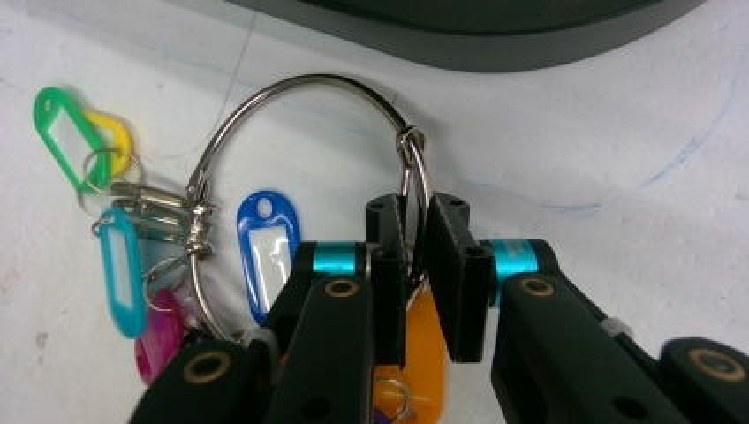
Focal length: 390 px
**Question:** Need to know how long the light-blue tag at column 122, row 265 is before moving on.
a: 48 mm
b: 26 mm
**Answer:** a

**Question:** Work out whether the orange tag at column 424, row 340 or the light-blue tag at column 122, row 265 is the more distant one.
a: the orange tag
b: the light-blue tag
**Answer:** b

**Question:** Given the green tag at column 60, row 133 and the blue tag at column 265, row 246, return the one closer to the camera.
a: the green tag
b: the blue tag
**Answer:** b

